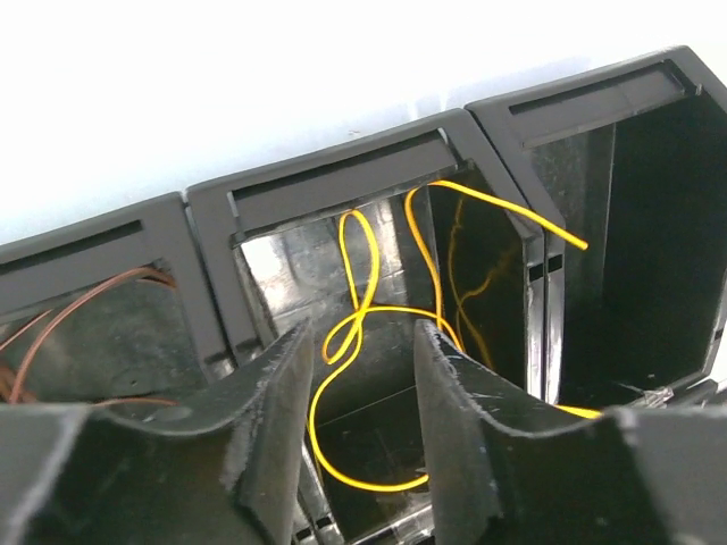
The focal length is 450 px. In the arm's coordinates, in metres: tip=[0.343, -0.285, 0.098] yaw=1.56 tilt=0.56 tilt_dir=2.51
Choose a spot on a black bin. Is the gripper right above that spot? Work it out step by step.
Black bin: pixel (621, 142)
Where the gripper would land: (306, 247)
Error right in the image ≈ 0.188 m
Error up in the image ≈ 0.041 m
Image right, in the arm's axes = (cos(yaw), sin(yaw)) = (cos(1.56), sin(1.56)) = (0.011, 1.000)
Image up, in the arm's axes = (-sin(yaw), cos(yaw)) = (-1.000, 0.011)
Move = error right × image right + error up × image up = 0.188 × (0.011, 1.000) + 0.041 × (-1.000, 0.011) = (-0.039, 0.188) m
New position = tip + move = (0.343, -0.285) + (-0.039, 0.188) = (0.304, -0.097) m
Length of the move = √((-0.039)² + 0.188²) = 0.192 m
Lined up (within 0.02 m)? 0.192 ≥ 0.02, so no
